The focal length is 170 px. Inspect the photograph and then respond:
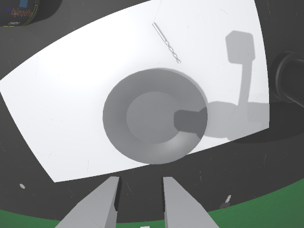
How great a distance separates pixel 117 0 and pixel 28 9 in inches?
5.36

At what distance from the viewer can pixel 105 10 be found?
0.206 m

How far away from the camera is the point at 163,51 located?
227 mm

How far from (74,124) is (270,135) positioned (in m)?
0.372

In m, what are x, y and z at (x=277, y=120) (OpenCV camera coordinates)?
(0.242, 0.011, 0.271)

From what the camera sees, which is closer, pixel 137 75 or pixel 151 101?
pixel 137 75

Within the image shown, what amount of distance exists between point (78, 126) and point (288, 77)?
0.350m

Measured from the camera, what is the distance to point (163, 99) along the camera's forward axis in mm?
252

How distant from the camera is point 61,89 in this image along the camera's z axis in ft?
0.821

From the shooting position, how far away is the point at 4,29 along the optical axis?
204 mm

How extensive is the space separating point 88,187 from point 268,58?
0.436m

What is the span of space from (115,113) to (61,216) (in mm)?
416

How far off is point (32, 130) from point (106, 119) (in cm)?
17.2

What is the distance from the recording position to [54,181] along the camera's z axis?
1.110 ft

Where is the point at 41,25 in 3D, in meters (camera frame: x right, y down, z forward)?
(-0.178, -0.141, 0.209)

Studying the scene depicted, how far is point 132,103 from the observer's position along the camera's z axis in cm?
25.5

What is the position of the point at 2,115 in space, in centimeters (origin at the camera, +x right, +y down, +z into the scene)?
(-32.4, 0.2, 27.4)

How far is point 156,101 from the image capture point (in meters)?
0.253

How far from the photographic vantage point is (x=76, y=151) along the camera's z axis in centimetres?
29.9
